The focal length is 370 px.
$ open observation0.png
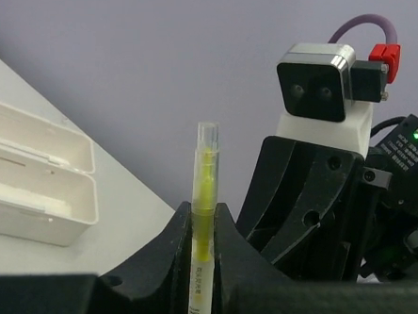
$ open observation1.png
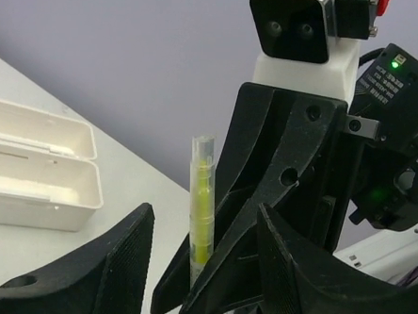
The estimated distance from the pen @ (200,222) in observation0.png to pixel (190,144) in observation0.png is six hundred seven millimetres.
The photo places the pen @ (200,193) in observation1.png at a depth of one hundred forty-three millimetres.
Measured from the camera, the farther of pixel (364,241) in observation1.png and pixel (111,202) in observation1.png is pixel (111,202) in observation1.png.
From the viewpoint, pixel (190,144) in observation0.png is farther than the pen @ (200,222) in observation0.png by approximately six hundred five millimetres.
